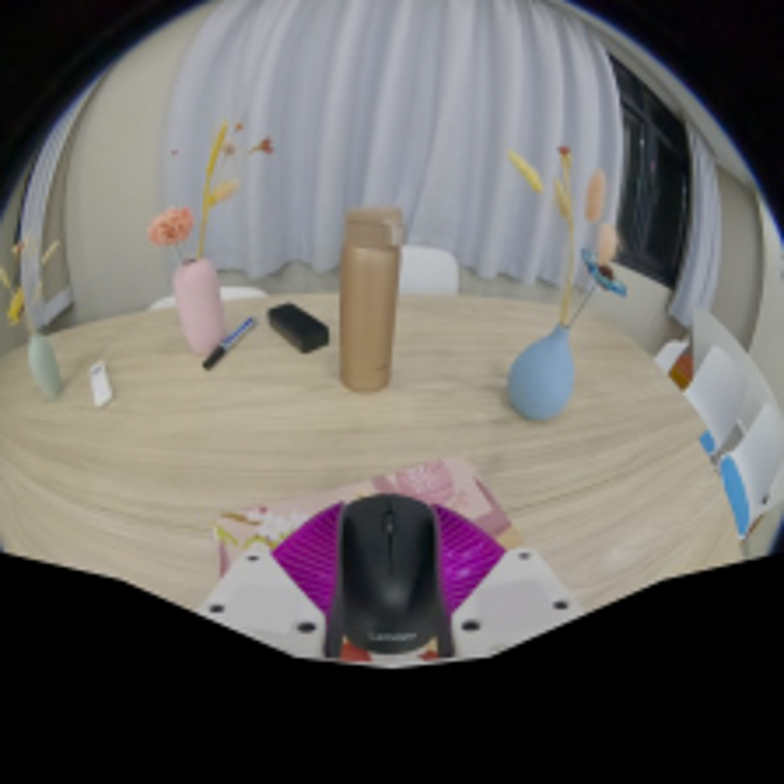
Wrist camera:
> Could a parallel gripper set to 40 mm close around the tan bottle?
No
> What's the camera's distance to the small dark mouse (millimeters)?
About 102 mm
> How much distance lies between the tan bottle located at (x=372, y=236) and the small dark mouse located at (x=386, y=593), point to point (millimeters)?
About 270 mm
